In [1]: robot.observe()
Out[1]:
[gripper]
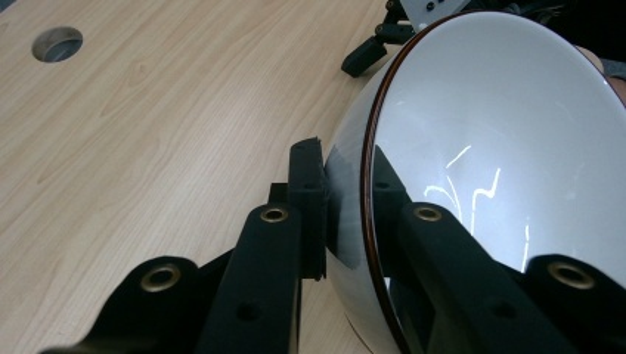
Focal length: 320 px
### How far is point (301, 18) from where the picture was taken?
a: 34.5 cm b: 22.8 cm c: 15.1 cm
a

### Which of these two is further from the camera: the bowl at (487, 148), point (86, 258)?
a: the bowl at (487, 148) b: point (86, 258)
b

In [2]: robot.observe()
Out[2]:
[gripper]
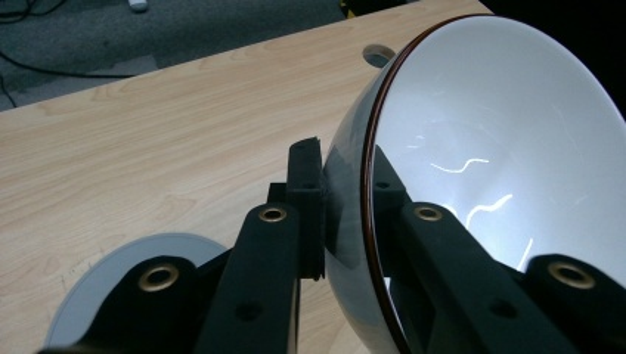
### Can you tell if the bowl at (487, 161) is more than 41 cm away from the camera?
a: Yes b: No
b

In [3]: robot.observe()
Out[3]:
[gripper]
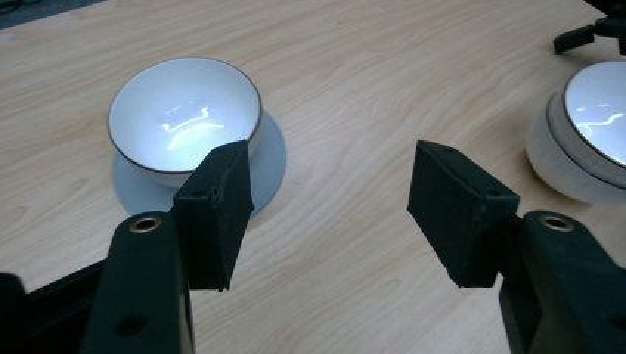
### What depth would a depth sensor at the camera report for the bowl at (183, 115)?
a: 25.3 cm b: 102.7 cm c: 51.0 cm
a

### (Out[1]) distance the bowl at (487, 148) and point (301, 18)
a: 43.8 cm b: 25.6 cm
b

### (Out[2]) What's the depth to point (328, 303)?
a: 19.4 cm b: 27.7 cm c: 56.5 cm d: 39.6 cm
b

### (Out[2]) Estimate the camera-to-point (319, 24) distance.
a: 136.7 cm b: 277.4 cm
a

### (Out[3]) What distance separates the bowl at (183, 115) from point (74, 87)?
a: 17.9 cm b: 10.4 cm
a

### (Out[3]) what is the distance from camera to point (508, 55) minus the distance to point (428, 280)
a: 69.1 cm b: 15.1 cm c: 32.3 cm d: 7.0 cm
b

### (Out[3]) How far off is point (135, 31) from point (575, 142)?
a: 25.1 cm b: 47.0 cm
b

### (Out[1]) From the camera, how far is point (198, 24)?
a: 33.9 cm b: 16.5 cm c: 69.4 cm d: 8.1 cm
a

